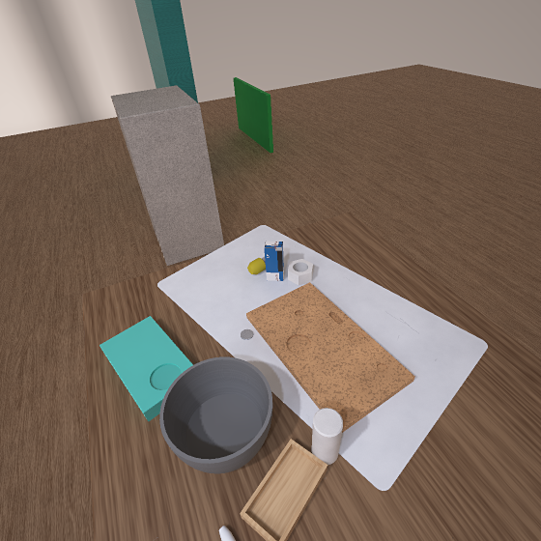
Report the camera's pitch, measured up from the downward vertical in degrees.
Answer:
50 deg.
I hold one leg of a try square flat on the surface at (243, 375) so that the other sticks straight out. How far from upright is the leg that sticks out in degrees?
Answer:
81 deg.
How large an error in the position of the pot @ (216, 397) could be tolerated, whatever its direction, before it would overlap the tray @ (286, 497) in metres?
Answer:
0.02 m.
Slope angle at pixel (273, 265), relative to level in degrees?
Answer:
90 deg.
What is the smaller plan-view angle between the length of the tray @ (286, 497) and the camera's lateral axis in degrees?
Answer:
53 deg.
